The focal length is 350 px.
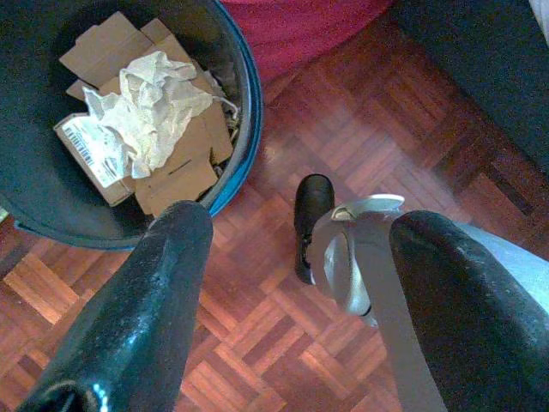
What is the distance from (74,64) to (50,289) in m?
0.415

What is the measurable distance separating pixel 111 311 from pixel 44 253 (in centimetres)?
68.9

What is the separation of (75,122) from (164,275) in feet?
1.528

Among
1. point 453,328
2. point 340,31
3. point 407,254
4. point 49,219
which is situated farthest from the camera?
point 340,31

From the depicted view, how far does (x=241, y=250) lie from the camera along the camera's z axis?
628 mm

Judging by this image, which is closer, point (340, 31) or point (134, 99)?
point (134, 99)

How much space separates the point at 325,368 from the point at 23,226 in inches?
21.01

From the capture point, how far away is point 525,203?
0.625 meters

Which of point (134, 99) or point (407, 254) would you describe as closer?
point (407, 254)

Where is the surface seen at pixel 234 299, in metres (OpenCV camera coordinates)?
(-0.072, 0.172, 0.630)

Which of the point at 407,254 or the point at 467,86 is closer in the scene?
the point at 407,254

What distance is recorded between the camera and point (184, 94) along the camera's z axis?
0.477 metres

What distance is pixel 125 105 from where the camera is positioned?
0.477 metres

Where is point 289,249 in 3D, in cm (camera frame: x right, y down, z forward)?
(2.8, 8.1, 62.8)

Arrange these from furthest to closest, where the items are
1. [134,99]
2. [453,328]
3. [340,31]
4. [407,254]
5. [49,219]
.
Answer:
[340,31] → [134,99] → [49,219] → [407,254] → [453,328]

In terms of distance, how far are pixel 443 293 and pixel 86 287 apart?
0.683m

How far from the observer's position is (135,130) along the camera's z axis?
0.492m

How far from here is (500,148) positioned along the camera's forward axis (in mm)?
619

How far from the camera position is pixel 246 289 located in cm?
63.0

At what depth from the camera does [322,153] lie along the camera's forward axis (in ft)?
2.032

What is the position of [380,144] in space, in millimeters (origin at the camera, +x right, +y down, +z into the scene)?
(191, -108, 618)

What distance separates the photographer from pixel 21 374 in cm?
62.9

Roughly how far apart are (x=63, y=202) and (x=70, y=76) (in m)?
0.167
